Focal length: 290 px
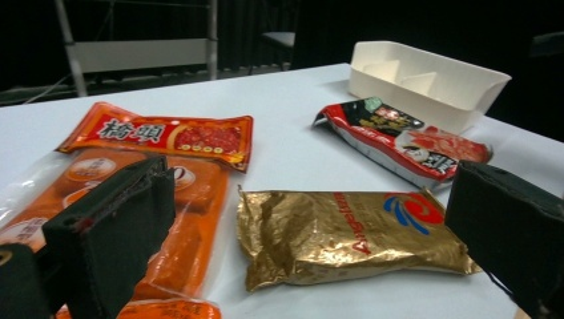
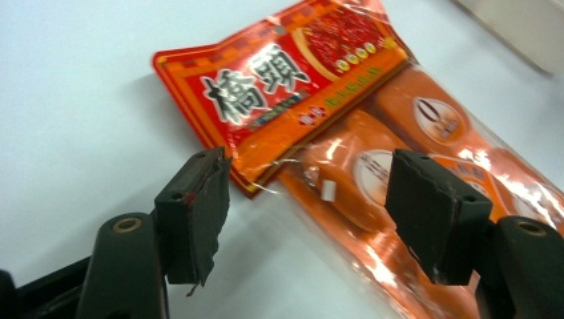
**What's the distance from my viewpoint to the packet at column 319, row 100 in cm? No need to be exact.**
17

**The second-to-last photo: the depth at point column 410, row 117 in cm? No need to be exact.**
43

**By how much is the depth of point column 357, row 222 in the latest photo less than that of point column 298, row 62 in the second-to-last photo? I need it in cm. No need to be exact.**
147

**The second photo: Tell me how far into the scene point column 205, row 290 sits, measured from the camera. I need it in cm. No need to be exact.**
12

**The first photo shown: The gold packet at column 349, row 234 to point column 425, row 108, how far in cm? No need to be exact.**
33

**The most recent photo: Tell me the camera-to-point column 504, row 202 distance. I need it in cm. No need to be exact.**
17

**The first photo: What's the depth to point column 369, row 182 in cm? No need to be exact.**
32

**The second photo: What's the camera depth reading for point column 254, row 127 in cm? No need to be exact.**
16

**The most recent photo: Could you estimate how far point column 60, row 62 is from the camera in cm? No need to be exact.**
16

